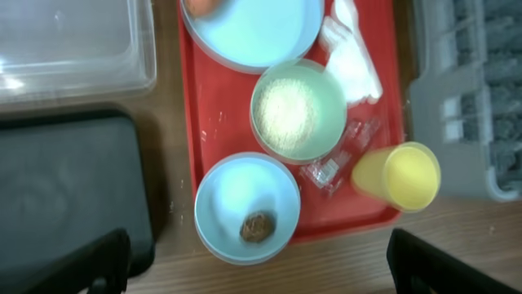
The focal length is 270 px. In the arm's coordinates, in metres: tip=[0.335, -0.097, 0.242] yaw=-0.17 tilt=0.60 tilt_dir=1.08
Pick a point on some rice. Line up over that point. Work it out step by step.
Rice: pixel (285, 115)
Spot straight below the gripper: (218, 195)
Error right in the image ~ 0.081 m
Error up in the image ~ 0.102 m
Image right, in the arm's axes = (cos(yaw), sin(yaw)) = (cos(-0.17), sin(-0.17)) = (0.986, -0.169)
Image up, in the arm's axes = (-sin(yaw), cos(yaw)) = (0.169, 0.986)
Move = error right * image right + error up * image up = 0.081 * (0.986, -0.169) + 0.102 * (0.169, 0.986) = (0.097, 0.087) m
Target = tip + move = (0.335, -0.097) + (0.097, 0.087) = (0.432, -0.010) m
Length of the move = sqrt(0.097**2 + 0.087**2) = 0.130 m
Lined up before the move (within 0.02 m)? 0.130 >= 0.02, so no
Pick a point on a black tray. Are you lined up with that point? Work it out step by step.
Black tray: pixel (73, 196)
Spot straight below the gripper: (218, 195)
Error right in the image ~ -0.162 m
Error up in the image ~ -0.001 m
Image right, in the arm's axes = (cos(yaw), sin(yaw)) = (cos(-0.17), sin(-0.17)) = (0.986, -0.169)
Image up, in the arm's axes = (-sin(yaw), cos(yaw)) = (0.169, 0.986)
Move = error right * image right + error up * image up = -0.162 * (0.986, -0.169) + (-0.001) * (0.169, 0.986) = (-0.160, 0.026) m
Target = tip + move = (0.335, -0.097) + (-0.160, 0.026) = (0.175, -0.071) m
Length of the move = sqrt((-0.160)**2 + 0.026**2) = 0.162 m
Lined up (within 0.02 m)? 0.162 >= 0.02, so no
